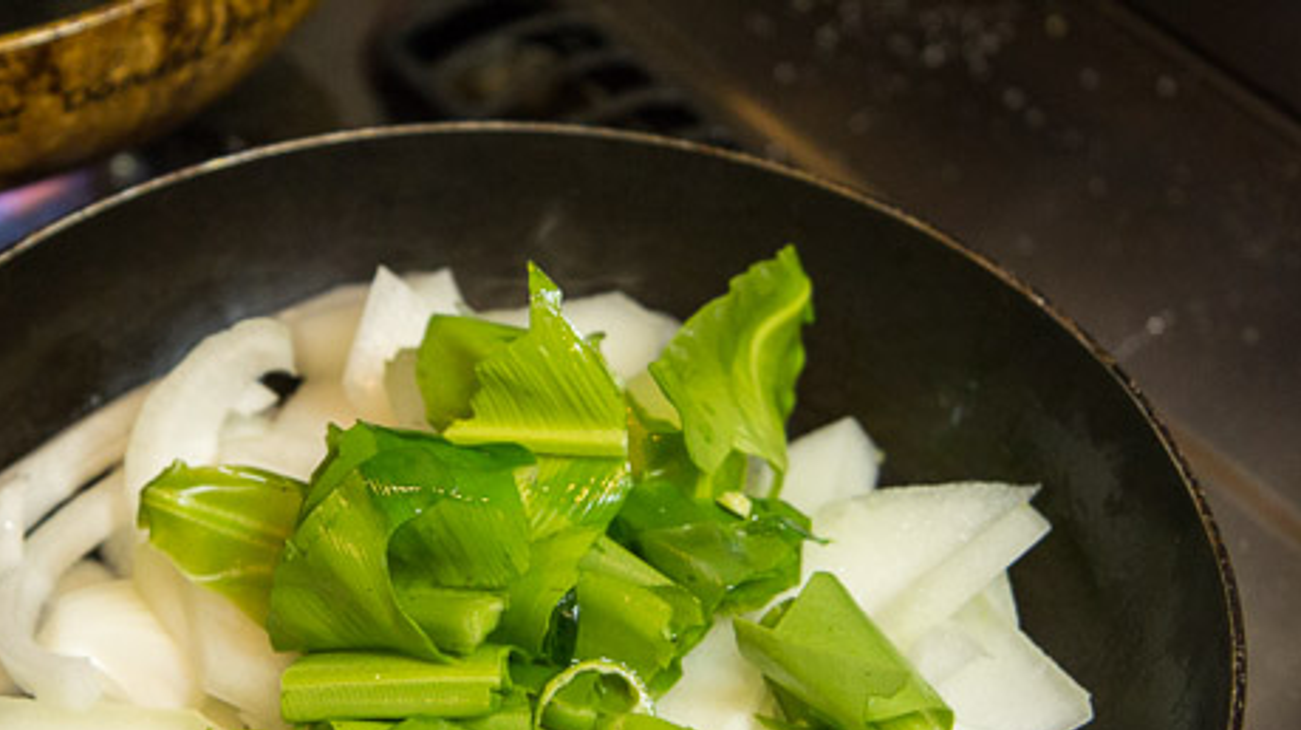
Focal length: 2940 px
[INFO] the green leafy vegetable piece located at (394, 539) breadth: 0.042 metres
